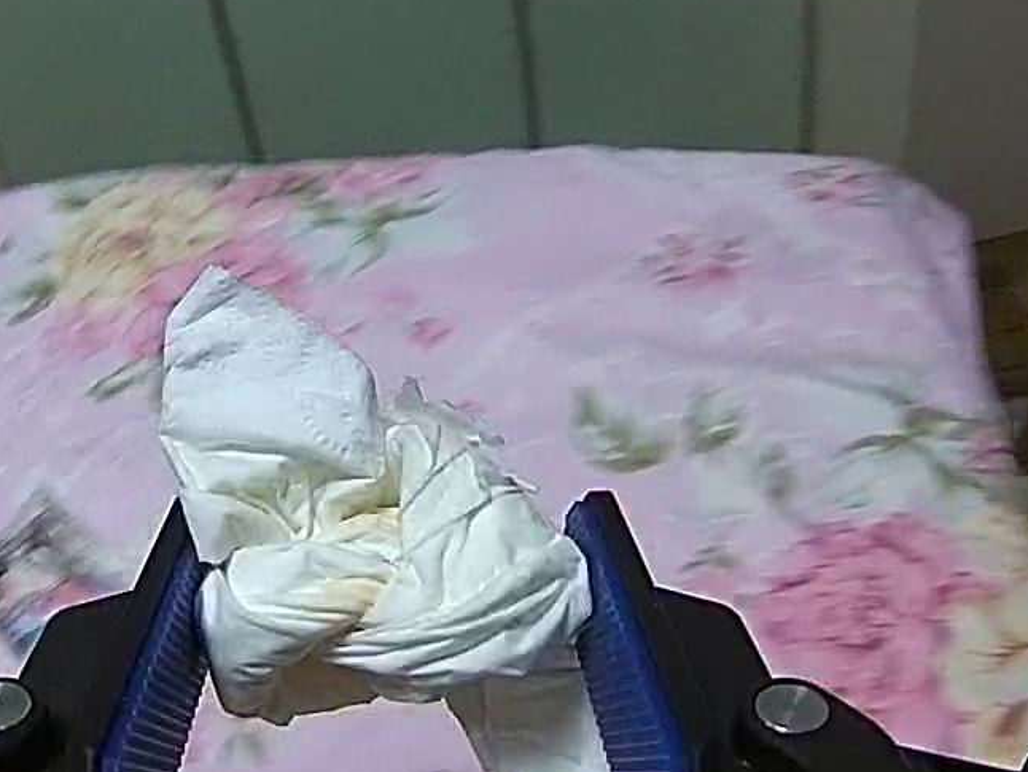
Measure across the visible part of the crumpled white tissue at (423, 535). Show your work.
Physical size ~ 3.8 cm
Edges: (311, 712), (485, 440)
Apparent size = sqrt((485 - 311)**2 + (712 - 440)**2) = 323 px
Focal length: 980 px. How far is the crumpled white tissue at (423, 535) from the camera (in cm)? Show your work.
Distance from the camera = focal length * physical size / apparent size = 980 * 3.8 / 323 = 11.5 cm
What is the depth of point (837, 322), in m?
0.366
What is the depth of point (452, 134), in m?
1.273
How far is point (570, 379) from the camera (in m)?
0.367
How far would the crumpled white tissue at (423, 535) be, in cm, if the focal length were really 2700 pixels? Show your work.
Distance from the camera = focal length * physical size / apparent size = 2700 * 3.8 / 323 = 31.8 cm
